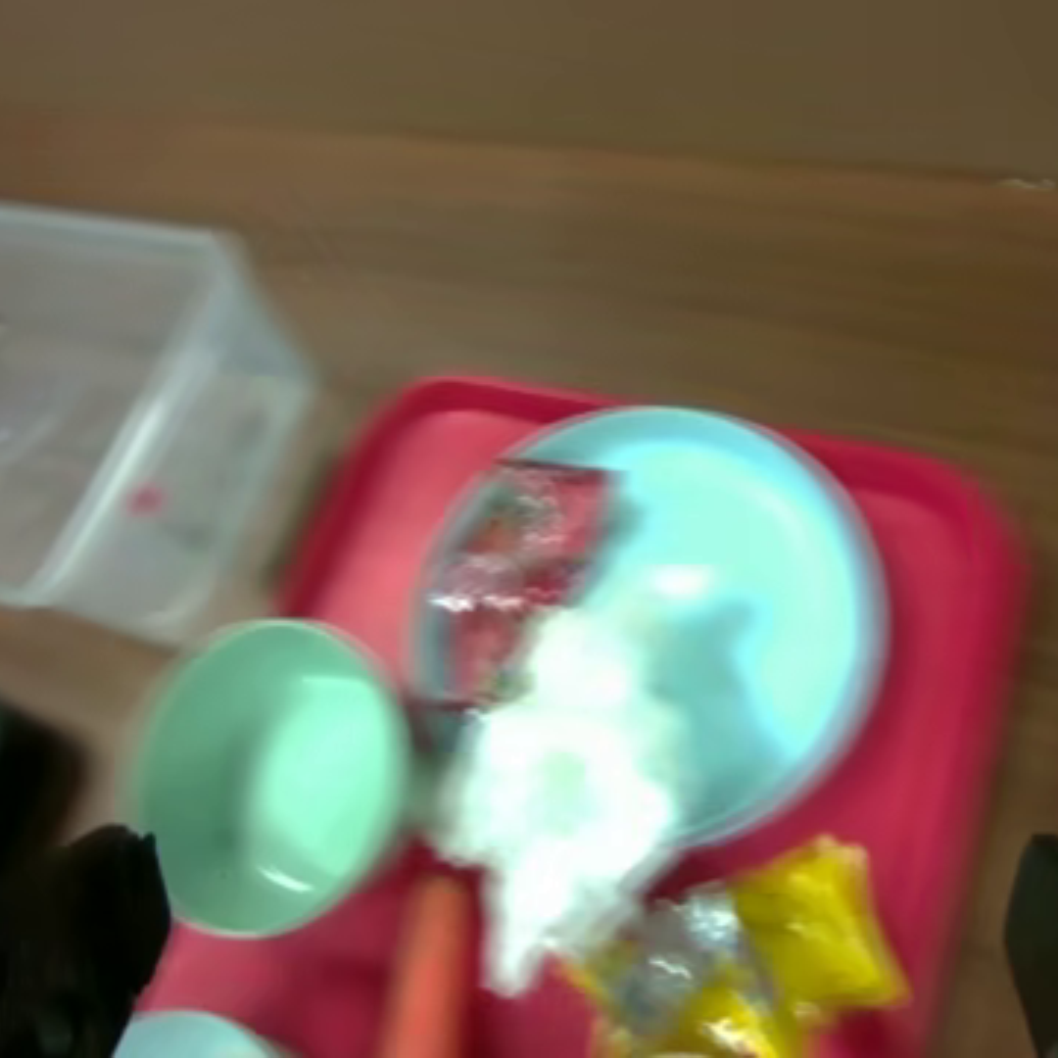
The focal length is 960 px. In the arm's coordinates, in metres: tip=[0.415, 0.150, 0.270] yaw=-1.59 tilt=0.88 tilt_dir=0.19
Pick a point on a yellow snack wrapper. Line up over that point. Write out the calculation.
Yellow snack wrapper: pixel (756, 956)
Where the gripper would land: (756, 939)
Gap right in the image ≈ 0.000 m
Gap up in the image ≈ -0.005 m
Image right, in the arm's axes = (cos(yaw), sin(yaw)) = (cos(-1.59), sin(-1.59)) = (-0.019, -1.000)
Image up, in the arm's axes = (-sin(yaw), cos(yaw)) = (1.000, -0.019)
Move = gap right · image right + gap up · image up = 0.000 · (-0.019, -1.000) + (-0.005) · (1.000, -0.019) = (-0.005, 0.000) m
Goal = tip + move = (0.415, 0.150) + (-0.005, 0.000) = (0.410, 0.150) m
Distance to move = √((-0.005)² + 0.000²) = 0.005 m
Already lined up (within 0.02 m)? 0.005 < 0.02, so yes
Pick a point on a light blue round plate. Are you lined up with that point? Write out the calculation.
Light blue round plate: pixel (739, 542)
Where the gripper would land: (756, 939)
Gap right in the image ≈ 0.002 m
Gap up in the image ≈ 0.152 m
Image right, in the arm's axes = (cos(yaw), sin(yaw)) = (cos(-1.59), sin(-1.59)) = (-0.019, -1.000)
Image up, in the arm's axes = (-sin(yaw), cos(yaw)) = (1.000, -0.019)
Move = gap right · image right + gap up · image up = 0.002 · (-0.019, -1.000) + 0.152 · (1.000, -0.019) = (0.152, -0.005) m
Goal = tip + move = (0.415, 0.150) + (0.152, -0.005) = (0.567, 0.145) m
Distance to move = √(0.152² + (-0.005)²) = 0.152 m
Lined up (within 0.02 m)? 0.152 ≥ 0.02, so no
